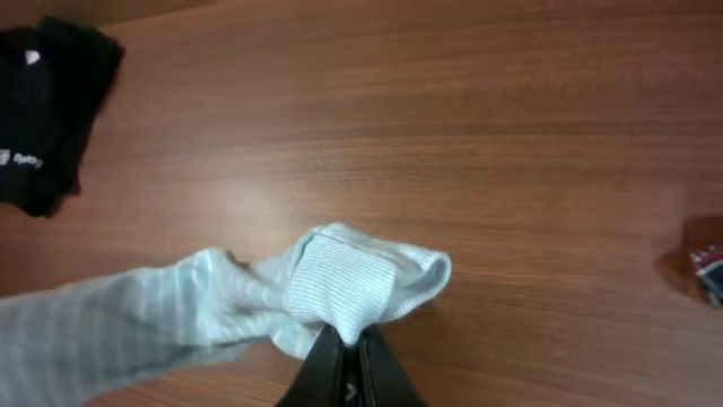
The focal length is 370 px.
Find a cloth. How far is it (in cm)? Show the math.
Position in the image: (59, 57)
Edge pixels: (61, 22), (61, 196)
Size in pixels = 196 - 22 = 174 px
Actual size ~ 25.8 cm
Distance = focal length * actual size / size in pixels = 370 * 25.8 / 174 = 54.9 cm
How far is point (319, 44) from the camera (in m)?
0.473
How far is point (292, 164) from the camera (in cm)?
44.5
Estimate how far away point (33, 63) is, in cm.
54.2
